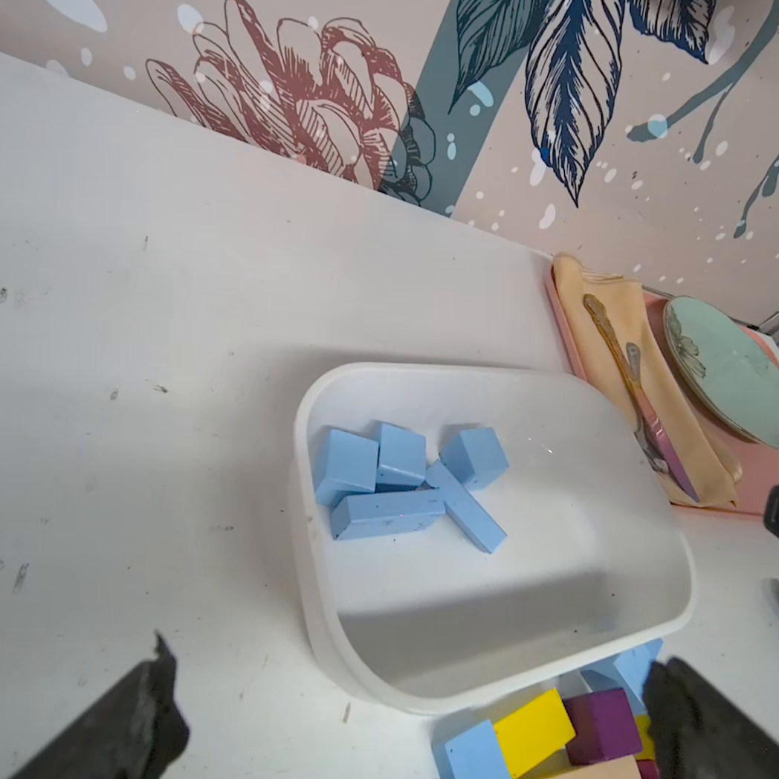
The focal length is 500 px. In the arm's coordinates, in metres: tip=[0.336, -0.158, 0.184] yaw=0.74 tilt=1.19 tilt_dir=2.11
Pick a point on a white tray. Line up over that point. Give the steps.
White tray: at (437, 626)
Where the gripper would land: (232, 762)
Gap right in the image ≈ 0.100 m
Gap up in the image ≈ 0.064 m
Image right, in the arm's axes = (cos(yaw), sin(yaw)) = (cos(0.74), sin(0.74)) = (0.738, 0.674)
Image up, in the arm's axes = (-sin(yaw), cos(yaw)) = (-0.674, 0.738)
Move = gap right × image right + gap up × image up = 0.100 × (0.738, 0.674) + 0.064 × (-0.674, 0.738) = (0.031, 0.115) m
Target = tip + move = (0.336, -0.158) + (0.031, 0.115) = (0.367, -0.043) m
Length of the move = √(0.031² + 0.115²) = 0.119 m
Lined up already (within 0.02 m)? 0.119 ≥ 0.02, so no
